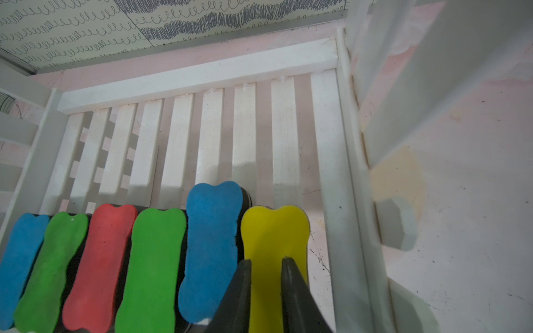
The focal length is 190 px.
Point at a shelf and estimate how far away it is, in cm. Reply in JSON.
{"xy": [199, 73], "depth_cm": 16.3}
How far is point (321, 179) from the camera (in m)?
0.126
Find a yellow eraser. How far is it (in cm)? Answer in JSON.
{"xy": [274, 231], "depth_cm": 10.2}
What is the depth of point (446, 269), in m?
0.201
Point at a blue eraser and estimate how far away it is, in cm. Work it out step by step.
Location: (213, 231)
Edge pixels: (186, 250), (238, 254)
Apparent span = √((238 - 186)² + (254 - 250)²) = 52 px
Physical span ≈ 3.2 cm
Depth = focal length × physical span / apparent span = 190 × 3.2 / 52 = 11.7 cm
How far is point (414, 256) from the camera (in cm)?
21.0
